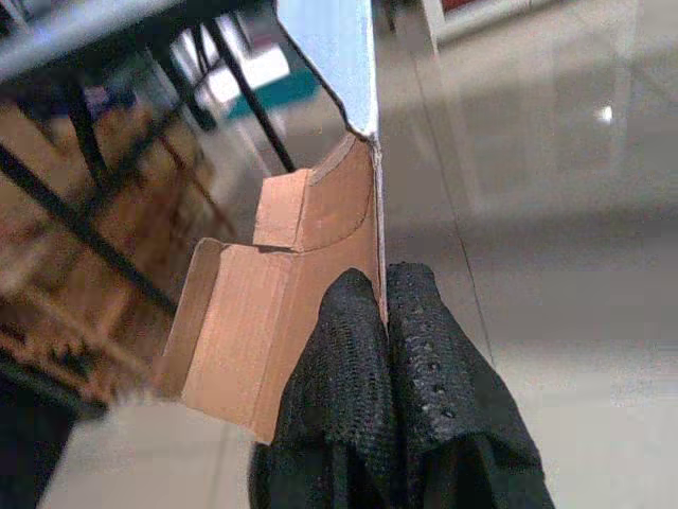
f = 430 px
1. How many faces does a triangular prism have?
Five
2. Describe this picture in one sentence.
A gripper with black textured fingers holds an opened-out cardboard box above a shiny tiled floor, with a blurry rack or table frame to the left.
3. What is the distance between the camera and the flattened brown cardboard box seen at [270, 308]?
About 211mm.
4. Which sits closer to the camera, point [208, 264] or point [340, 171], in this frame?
I'd say point [340, 171].
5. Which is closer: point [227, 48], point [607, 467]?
Point [607, 467] is the nearer one.
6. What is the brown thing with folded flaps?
A cardboard box
